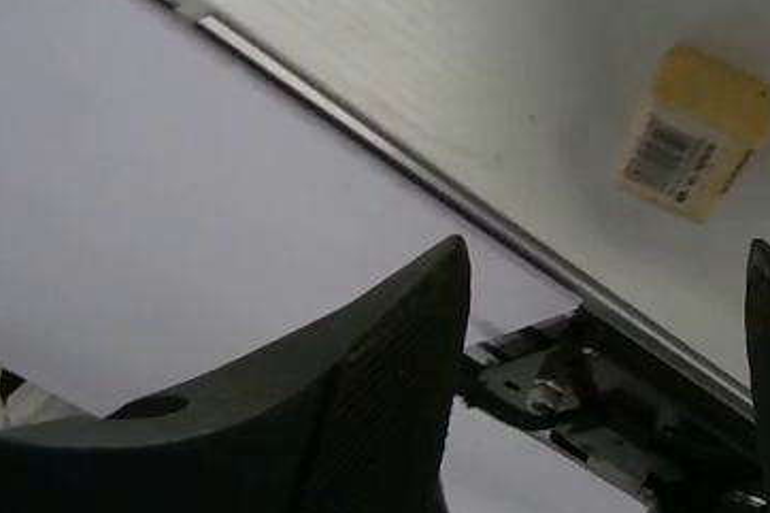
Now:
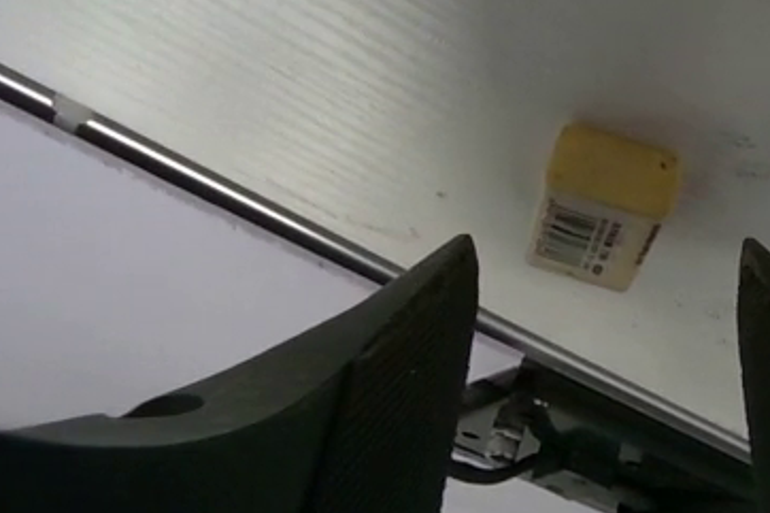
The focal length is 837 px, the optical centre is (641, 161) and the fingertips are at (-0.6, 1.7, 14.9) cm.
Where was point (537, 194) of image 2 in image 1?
[633, 114]
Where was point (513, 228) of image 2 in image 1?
[597, 159]
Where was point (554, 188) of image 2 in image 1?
[657, 103]
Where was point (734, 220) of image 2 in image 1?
out of view
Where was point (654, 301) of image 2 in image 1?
[731, 237]
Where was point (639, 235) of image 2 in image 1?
[730, 160]
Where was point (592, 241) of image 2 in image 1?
[683, 163]
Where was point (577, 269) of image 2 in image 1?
[662, 195]
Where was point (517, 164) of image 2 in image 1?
[609, 91]
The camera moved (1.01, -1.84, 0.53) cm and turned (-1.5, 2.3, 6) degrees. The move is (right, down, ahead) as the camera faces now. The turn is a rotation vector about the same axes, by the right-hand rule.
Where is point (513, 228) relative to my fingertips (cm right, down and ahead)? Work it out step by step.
Same point in image 1: (597, 159)
Lens distortion: small
Corrected for the turn = (597, 159) rotated by (1.5, -2.3, -6) degrees = (562, 143)
Parallax in y = 143 − 228 = -85 px
Pixels from centre = 143 − 161 = -18 px
Depth = (focal length × move down − pixels from centre × move ahead) / parallax = (837 × (-1.84) − (-18) × 0.53) / (-85) = (-1540.08 − (-9.54)) / (-85) = -1530.54 / (-85) = 18.0 cm
Right of the camera = (x − centre x) × depth / focal length = (513 − 641) × 18.0 / 837 = -2.8 cm
Down from the camera = (y − centre y) × depth / focal length = (228 − 161) × 18.0 / 837 = 1.4 cm
From the fingertips = (right, down, depth) − fingertips = (-2.8, 1.4, 18.0) − (-0.6, 1.7, 14.9) = (-2.2, -0.3, 3.1) cm
Between the fingers? no
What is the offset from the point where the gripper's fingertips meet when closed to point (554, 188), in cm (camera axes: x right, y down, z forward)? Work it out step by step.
Same point in image 1: (657, 103)
Lens distortion: small
Corrected for the turn = (657, 103) rotated by (1.5, -2.3, -6) degrees = (616, 81)
Parallax in y = 81 − 188 = -107 px
Pixels from centre = 81 − 161 = -80 px
Depth = (focal length × move down − pixels from centre × move ahead) / parallax = (837 × (-1.84) − (-80) × 0.53) / (-107) = (-1540.08 − (-42.4)) / (-107) = -1497.68 / (-107) = 14.0 cm
Right of the camera = (x − centre x) × depth / focal length = (554 − 641) × 14.0 / 837 = -1.5 cm
Down from the camera = (y − centre y) × depth / focal length = (188 − 161) × 14.0 / 837 = 0.5 cm
From the fingertips = (right, down, depth) − fingertips = (-1.5, 0.5, 14.0) − (-0.6, 1.7, 14.9) = (-0.9, -1.2, -0.9) cm
Between the fingers? maybe
